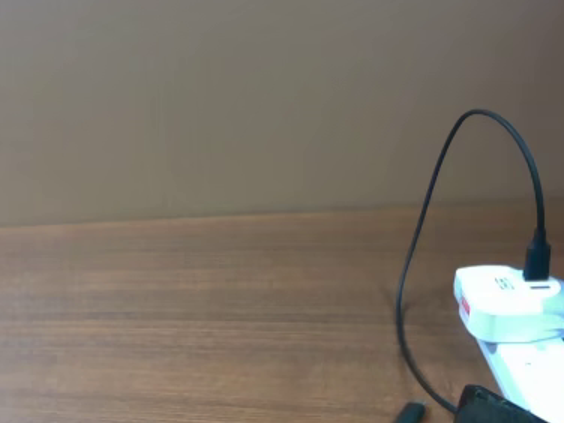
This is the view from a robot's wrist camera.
Are the camera and the surface at (30, 141) separated by more than 0.5 m?
[1] No
[2] Yes
-> [2] Yes
What's the camera's distance to the surface at (492, 353)?
[1] 0.497 m
[2] 0.349 m
-> [2] 0.349 m
The surface at (111, 291): less than 0.3 m from camera?
[1] No
[2] Yes
-> [1] No
Camera distance of the surface at (437, 9)?
[1] 0.358 m
[2] 0.533 m
-> [2] 0.533 m
I'd like the distance from the camera to the surface at (404, 98).
[1] 0.835 m
[2] 0.391 m
[3] 0.571 m
[4] 1.219 m
-> [3] 0.571 m
Need depth of the surface at (45, 71) from the camera.
[1] 0.088 m
[2] 0.307 m
[3] 0.164 m
[4] 0.573 m
-> [4] 0.573 m
